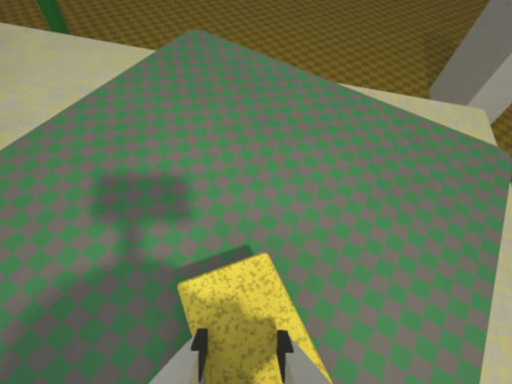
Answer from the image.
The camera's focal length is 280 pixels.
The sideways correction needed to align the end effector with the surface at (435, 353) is 13.0 cm right.
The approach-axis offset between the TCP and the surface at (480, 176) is 13.9 cm.
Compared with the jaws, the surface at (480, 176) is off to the right.
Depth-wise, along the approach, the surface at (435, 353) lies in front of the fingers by 4.0 cm.
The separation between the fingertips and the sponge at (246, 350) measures 0.9 cm.
